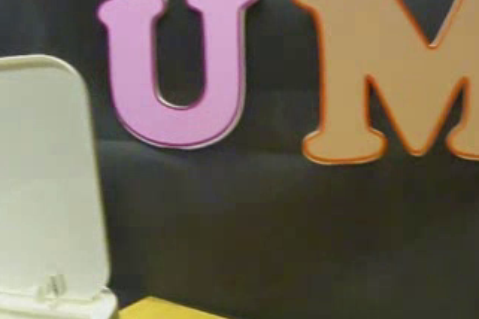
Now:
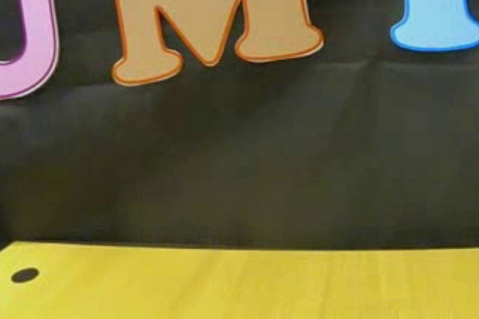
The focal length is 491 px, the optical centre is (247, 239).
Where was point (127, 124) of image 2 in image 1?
[308, 203]
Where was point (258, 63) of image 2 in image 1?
[469, 160]
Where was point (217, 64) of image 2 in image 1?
[423, 155]
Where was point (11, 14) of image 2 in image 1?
[191, 51]
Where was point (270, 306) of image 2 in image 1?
out of view
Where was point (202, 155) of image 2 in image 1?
[390, 255]
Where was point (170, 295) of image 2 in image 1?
out of view
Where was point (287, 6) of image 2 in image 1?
out of view
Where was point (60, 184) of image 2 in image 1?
[219, 254]
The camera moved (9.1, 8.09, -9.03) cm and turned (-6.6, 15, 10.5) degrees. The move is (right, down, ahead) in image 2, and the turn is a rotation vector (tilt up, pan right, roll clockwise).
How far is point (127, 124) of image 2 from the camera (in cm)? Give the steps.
Match in image 1: (308, 203)
Lens distortion: too large to triangulate
Depth by eye ≈ 79.4 cm
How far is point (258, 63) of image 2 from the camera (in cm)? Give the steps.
Match in image 1: (469, 160)
Lens distortion: too large to triangulate
Depth by eye ≈ 72.2 cm
